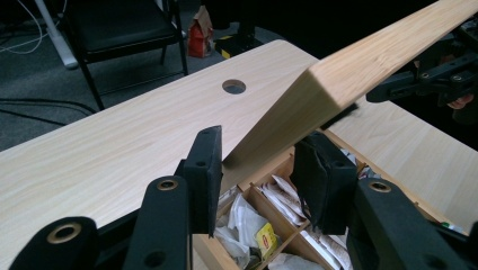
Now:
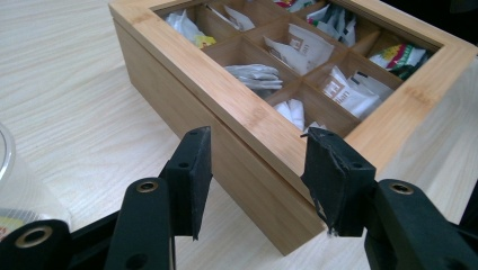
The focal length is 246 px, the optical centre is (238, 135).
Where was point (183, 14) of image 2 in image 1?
[243, 203]
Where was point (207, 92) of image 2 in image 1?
out of view
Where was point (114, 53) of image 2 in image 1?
hidden
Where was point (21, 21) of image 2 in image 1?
[91, 169]
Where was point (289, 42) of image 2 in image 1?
hidden
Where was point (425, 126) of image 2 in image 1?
out of view
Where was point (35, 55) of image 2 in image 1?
[106, 212]
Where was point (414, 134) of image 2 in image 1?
out of view
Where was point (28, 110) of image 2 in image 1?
out of view
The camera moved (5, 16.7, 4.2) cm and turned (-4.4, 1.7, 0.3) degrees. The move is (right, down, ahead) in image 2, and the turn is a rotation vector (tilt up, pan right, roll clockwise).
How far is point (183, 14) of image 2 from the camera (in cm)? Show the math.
Same point in image 1: (243, 203)
Lens distortion: small
Corrected for the turn = (243, 203) rotated by (4.4, -1.7, -0.3) degrees = (236, 183)
Disparity in y = 183 − 14 = 169 px
Pixels from centre = 183 − 135 = 48 px
Depth = (focal length × move down − pixels from centre × move ahead) ÷ disparity = (246 × 16.7 − 48 × 4.2) ÷ 169 = (4108.2 − 201.6) ÷ 169 = 3906.6 ÷ 169 = 23.1 cm
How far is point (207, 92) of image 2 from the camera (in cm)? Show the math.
Same point in image 1: out of view, so can't triangulate
Estimated depth ≈ 14.6 cm
